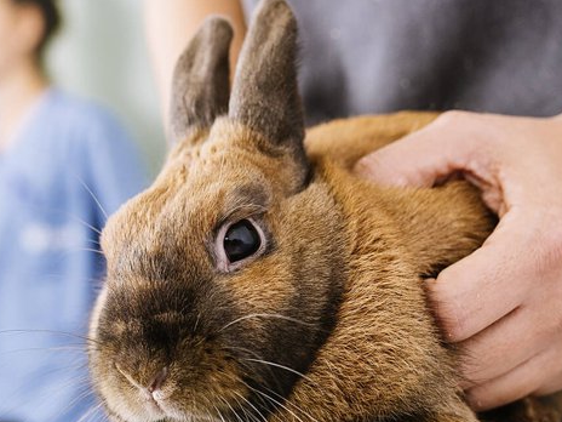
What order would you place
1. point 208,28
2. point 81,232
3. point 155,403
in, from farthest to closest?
point 81,232 → point 208,28 → point 155,403

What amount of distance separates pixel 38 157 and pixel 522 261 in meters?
2.24

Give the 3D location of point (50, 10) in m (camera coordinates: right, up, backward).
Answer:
(-0.64, 0.56, -2.97)

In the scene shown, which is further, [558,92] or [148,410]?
[558,92]

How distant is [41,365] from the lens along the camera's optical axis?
2.59m

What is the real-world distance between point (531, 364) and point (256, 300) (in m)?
0.20

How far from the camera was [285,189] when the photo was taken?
737 mm

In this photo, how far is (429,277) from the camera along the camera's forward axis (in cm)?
72

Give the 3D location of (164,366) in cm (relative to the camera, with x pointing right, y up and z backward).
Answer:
(-7, -9, -63)

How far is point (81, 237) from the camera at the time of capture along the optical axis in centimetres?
270

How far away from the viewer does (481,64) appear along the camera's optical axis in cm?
101

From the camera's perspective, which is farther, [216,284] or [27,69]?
[27,69]

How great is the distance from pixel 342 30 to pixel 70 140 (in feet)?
5.80

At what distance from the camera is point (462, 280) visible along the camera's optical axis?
0.68 m

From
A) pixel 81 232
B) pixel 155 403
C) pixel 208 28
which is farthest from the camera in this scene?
pixel 81 232

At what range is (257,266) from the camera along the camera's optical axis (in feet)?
2.24

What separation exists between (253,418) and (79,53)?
7.90 feet

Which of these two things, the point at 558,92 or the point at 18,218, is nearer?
the point at 558,92

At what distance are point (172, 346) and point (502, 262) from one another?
212 millimetres

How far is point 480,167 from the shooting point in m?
0.74

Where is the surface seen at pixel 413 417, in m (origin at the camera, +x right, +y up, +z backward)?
(0.08, -0.13, -0.68)

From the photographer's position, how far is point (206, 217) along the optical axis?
2.27ft

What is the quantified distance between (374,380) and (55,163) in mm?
2164
